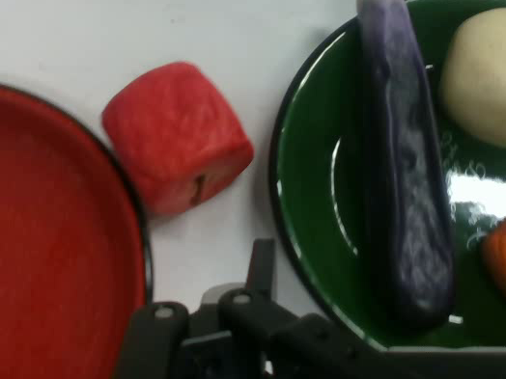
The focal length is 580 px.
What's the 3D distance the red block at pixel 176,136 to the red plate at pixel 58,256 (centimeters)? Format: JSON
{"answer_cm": 9.9}
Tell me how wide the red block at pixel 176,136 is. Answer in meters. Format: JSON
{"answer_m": 0.060}
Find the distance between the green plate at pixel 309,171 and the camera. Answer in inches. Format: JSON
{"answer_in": 12.5}
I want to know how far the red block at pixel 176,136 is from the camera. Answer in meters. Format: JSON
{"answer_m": 0.279}
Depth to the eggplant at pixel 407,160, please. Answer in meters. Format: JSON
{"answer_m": 0.285}
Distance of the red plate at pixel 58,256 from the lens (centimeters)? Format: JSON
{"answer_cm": 31.2}
